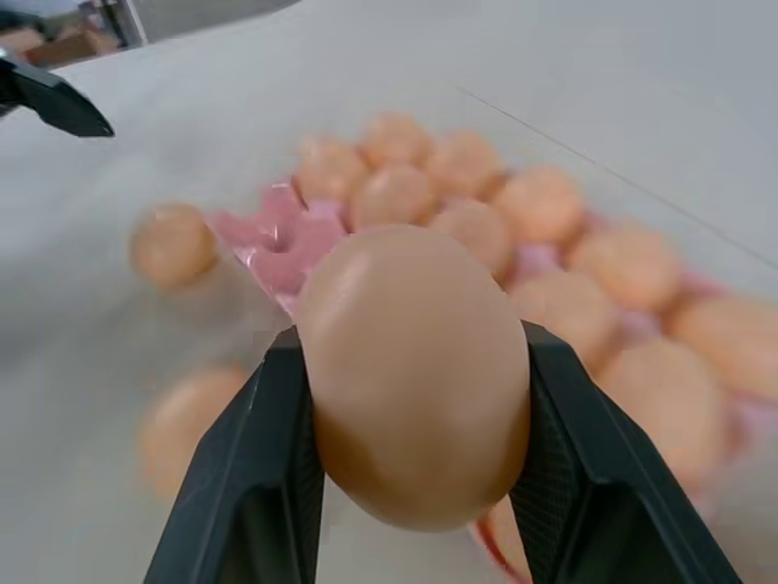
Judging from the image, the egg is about 2 in long.
